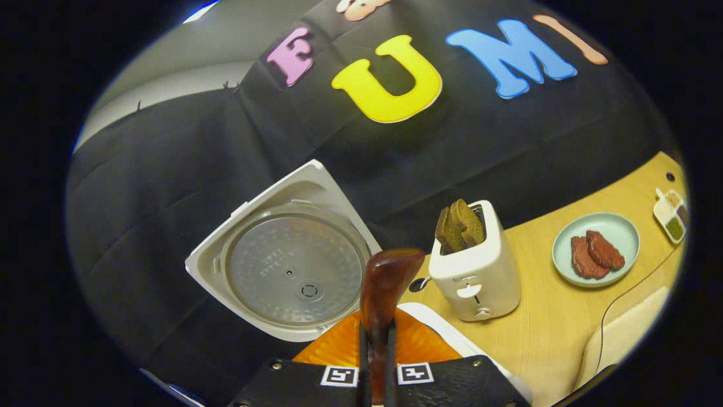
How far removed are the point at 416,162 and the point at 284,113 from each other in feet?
1.879

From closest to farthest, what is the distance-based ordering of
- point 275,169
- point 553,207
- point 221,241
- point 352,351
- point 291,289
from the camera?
point 352,351 → point 221,241 → point 291,289 → point 553,207 → point 275,169

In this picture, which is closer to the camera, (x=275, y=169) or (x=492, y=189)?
(x=492, y=189)

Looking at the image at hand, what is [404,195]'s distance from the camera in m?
0.667

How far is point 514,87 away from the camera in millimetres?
368

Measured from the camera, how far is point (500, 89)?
395 millimetres

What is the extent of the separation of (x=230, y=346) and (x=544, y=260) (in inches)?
46.04

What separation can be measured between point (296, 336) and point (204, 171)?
1.039 meters

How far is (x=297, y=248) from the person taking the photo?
0.797ft

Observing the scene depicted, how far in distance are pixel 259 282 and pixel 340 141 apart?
0.578 metres

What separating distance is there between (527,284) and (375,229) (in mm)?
554

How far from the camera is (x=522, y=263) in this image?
1.124 feet

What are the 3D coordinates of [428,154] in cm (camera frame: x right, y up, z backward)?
(19.5, 16.6, -58.5)

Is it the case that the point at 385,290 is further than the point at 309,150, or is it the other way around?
the point at 309,150

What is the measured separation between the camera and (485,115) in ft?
1.492

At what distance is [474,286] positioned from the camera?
0.240 metres

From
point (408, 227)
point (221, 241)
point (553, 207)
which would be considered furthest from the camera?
point (408, 227)

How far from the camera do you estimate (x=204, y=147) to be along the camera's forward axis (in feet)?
2.920

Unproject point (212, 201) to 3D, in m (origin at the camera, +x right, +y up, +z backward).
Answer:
(-0.732, 0.028, -0.833)

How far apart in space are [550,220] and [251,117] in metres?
1.244

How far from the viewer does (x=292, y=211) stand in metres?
0.233

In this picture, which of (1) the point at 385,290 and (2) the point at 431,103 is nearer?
(1) the point at 385,290

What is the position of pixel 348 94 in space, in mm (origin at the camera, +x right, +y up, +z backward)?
(-47, 412, -610)
